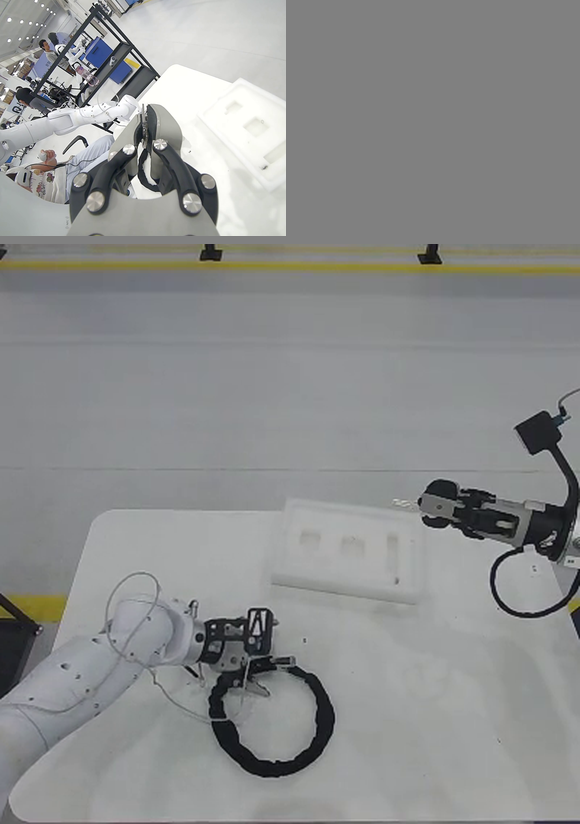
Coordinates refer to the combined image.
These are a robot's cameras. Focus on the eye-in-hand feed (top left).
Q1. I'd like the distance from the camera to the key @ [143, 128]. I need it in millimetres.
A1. About 120 millimetres.

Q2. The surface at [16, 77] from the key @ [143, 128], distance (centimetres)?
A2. About 707.7 centimetres.

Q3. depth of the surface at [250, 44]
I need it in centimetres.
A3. About 115.4 centimetres.

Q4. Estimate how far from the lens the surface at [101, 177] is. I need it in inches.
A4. About 2.8 inches.

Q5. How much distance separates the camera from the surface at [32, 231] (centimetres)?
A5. About 31.0 centimetres.

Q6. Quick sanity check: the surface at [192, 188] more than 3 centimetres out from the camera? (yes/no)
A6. Yes.

